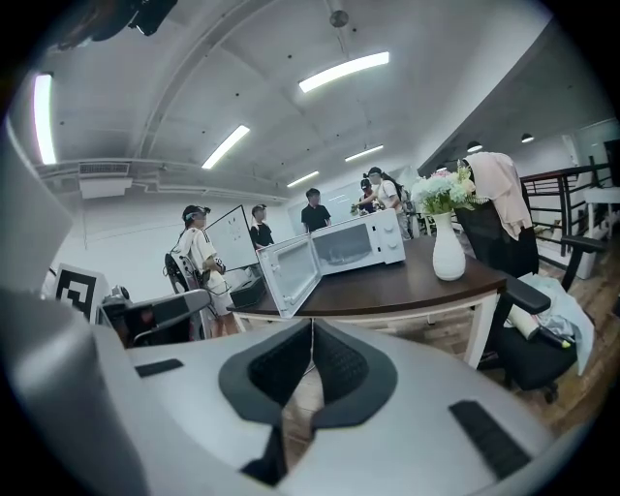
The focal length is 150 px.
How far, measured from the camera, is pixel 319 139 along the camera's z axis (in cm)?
401.9

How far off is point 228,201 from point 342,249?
4.449 m

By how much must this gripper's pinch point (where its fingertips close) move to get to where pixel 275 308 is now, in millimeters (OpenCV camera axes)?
(-151, 206, 481)

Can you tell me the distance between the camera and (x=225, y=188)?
362.1 centimetres

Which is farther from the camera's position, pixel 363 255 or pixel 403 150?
pixel 403 150

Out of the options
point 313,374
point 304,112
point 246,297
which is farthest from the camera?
point 304,112

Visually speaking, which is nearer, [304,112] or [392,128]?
[304,112]

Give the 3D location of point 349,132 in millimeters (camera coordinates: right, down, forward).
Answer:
(1178, -3747, 3929)

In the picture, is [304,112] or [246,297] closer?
[246,297]

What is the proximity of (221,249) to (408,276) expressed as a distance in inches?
107.91

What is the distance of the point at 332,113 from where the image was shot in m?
3.009

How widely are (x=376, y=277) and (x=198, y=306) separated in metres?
0.593

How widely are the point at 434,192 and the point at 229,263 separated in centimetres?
274.9

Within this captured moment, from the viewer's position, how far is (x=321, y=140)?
4.133m

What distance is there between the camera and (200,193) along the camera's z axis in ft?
9.691

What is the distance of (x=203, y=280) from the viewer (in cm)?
109.5

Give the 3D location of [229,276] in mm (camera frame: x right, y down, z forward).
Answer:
(-2043, 699, 3255)

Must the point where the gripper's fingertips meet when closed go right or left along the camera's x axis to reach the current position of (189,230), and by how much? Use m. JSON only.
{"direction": "left", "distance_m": 1.089}

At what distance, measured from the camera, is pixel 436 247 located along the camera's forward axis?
1.239 ft

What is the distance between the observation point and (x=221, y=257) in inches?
94.76

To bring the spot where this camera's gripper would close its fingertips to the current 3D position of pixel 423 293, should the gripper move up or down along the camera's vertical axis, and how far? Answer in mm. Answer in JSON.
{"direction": "down", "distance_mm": 78}

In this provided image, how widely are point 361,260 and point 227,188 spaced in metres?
4.439

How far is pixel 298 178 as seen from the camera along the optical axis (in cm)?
554.6

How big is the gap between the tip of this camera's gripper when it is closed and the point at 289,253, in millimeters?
459

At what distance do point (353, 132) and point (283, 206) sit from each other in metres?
4.009

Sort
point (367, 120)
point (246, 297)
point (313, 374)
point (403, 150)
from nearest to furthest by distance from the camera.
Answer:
point (246, 297) → point (313, 374) → point (367, 120) → point (403, 150)

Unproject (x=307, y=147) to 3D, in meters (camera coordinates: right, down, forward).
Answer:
(-0.173, -3.351, 4.319)
